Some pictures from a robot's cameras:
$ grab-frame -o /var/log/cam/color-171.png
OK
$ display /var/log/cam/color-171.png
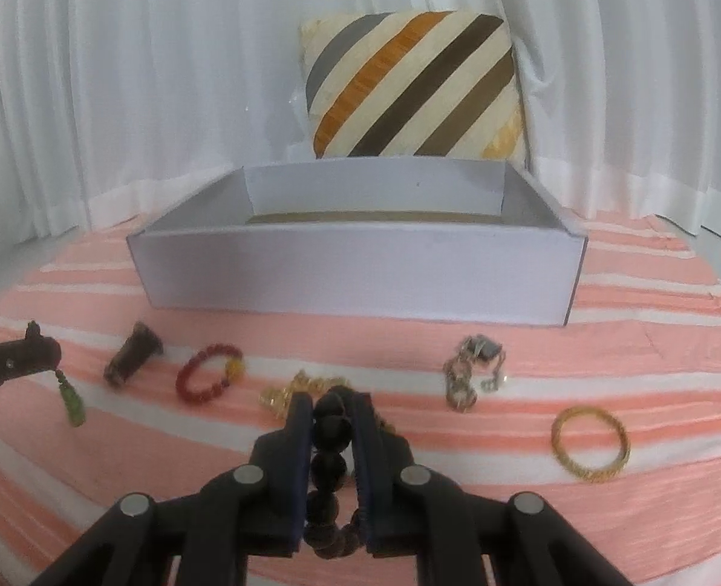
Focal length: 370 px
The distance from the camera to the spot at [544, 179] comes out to 23.4 inches.
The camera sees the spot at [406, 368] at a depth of 12.1 inches.
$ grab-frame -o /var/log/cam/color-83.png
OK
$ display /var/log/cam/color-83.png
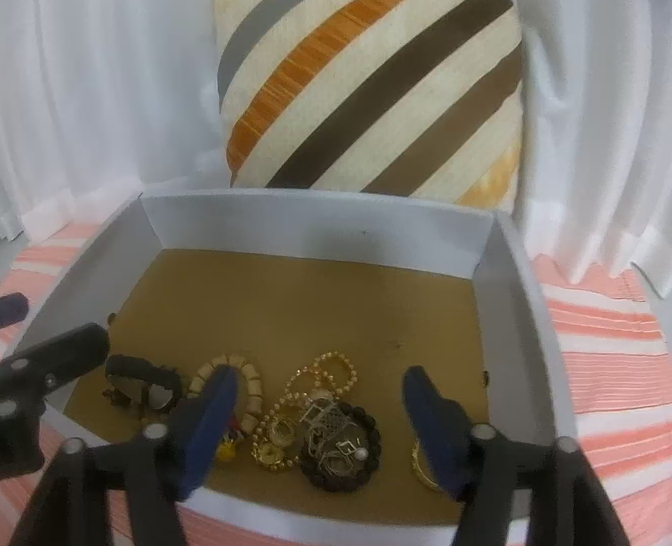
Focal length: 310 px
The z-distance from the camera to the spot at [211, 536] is 6.4 inches.
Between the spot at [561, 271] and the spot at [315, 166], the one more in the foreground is the spot at [315, 166].
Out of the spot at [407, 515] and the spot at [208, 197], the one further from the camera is the spot at [208, 197].
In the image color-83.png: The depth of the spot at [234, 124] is 12.8 inches.
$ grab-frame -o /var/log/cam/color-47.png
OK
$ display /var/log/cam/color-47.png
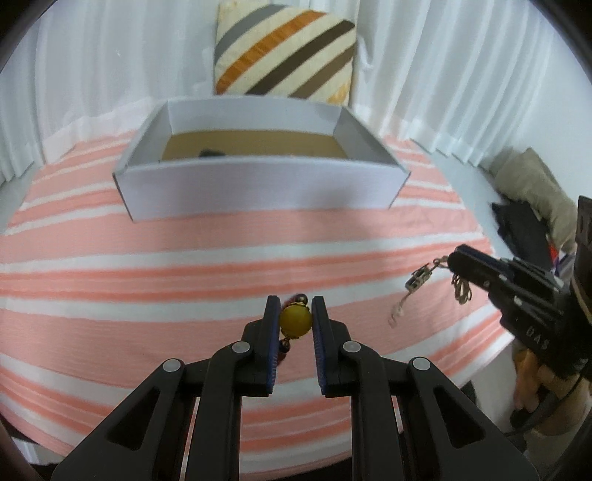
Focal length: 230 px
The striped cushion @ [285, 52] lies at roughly 16.2 inches from the camera.
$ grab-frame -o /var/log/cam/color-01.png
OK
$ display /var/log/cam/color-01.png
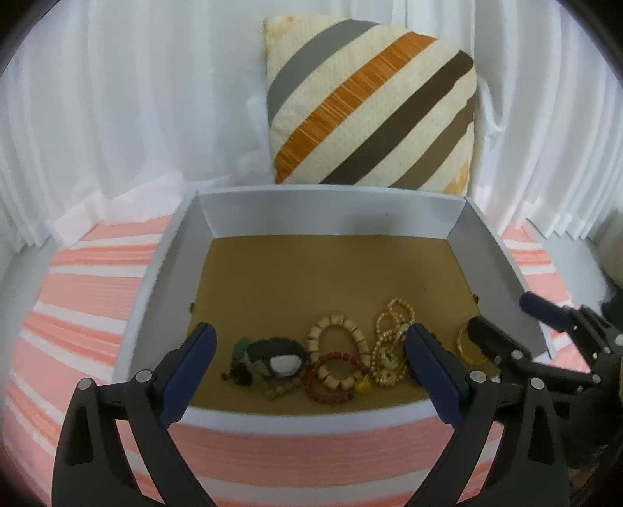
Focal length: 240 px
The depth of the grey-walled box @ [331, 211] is 14.7 inches.
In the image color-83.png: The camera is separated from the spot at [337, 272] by 14.8 inches.
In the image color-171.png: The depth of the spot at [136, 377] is 12.1 inches.
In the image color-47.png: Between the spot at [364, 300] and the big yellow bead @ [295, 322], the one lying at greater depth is the spot at [364, 300].
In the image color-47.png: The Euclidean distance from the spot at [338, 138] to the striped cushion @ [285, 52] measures 11.0 inches.
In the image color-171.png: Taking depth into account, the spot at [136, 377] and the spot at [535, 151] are 26.8 inches apart.
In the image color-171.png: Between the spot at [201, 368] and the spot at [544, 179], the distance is 24.5 inches.
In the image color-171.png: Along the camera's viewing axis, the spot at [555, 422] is 9.5 inches out.
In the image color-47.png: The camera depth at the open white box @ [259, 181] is 12.4 inches.
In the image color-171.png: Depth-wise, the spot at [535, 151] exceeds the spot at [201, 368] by 10.2 inches.
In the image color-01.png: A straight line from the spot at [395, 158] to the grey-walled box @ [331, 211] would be 5.2 inches long.
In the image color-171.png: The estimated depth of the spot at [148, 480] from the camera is 8.3 inches.
